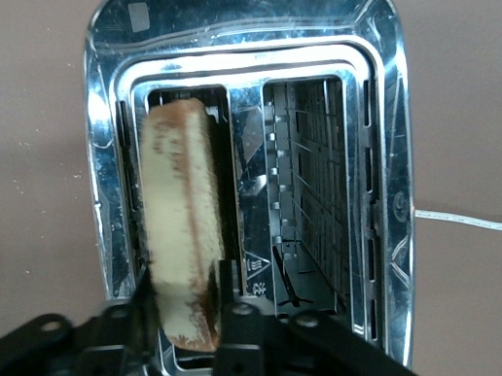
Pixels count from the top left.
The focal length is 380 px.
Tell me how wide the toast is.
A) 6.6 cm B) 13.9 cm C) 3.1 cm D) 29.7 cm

C

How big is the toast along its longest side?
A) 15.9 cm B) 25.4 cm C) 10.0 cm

C

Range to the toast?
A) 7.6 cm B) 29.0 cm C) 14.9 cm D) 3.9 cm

C

